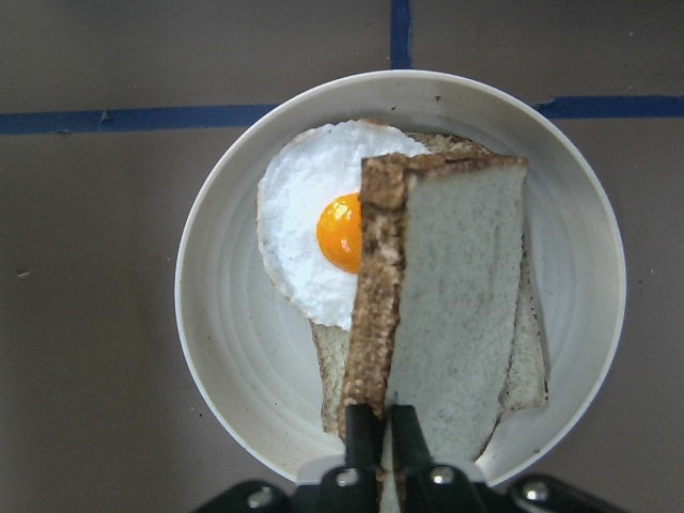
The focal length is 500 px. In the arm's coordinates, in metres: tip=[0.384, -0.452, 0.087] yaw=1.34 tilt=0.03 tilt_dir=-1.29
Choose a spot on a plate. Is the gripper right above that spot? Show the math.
Plate: pixel (246, 339)
Where the gripper would land: (372, 347)
Error right in the picture ≈ -0.061 m
Error up in the picture ≈ 0.008 m
Picture right, in the arm's axes = (cos(yaw), sin(yaw)) = (cos(1.34), sin(1.34)) = (0.229, 0.973)
Picture up, in the arm's axes = (-sin(yaw), cos(yaw)) = (-0.973, 0.229)
Move = error right · picture right + error up · picture up = -0.061 · (0.229, 0.973) + 0.008 · (-0.973, 0.229) = (-0.022, -0.058) m
New position = tip + move = (0.384, -0.452) + (-0.022, -0.058) = (0.362, -0.510) m
Distance to move = √((-0.022)² + (-0.058)²) = 0.062 m
Lined up (within 0.02 m)? 0.062 ≥ 0.02, so no
